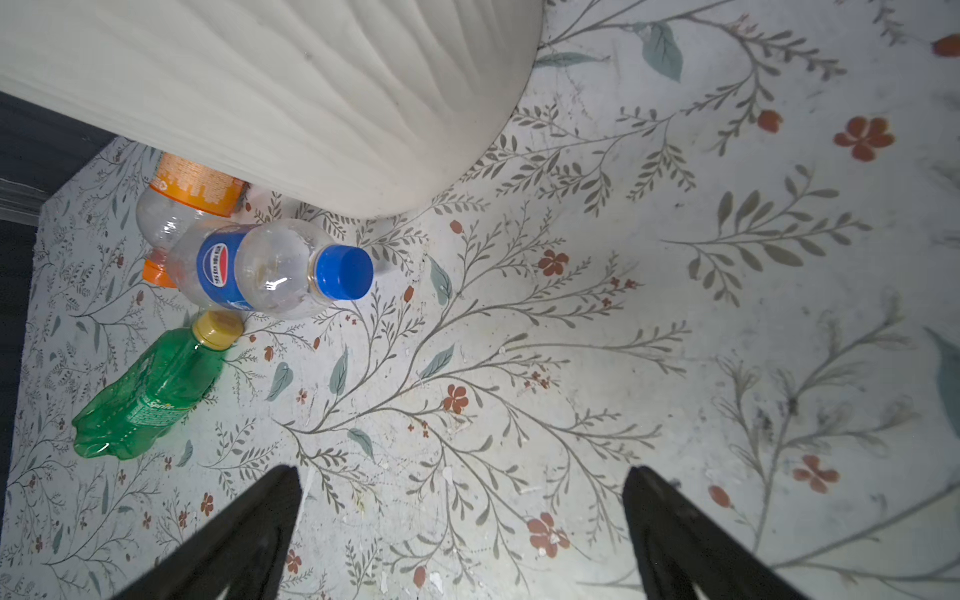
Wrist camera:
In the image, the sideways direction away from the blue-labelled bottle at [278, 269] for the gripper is right.
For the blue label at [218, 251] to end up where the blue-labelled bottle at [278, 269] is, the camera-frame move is 0.05 meters right, 0.01 meters down and 0.02 meters back.
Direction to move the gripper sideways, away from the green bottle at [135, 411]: right.
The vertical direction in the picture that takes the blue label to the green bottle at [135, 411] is down.
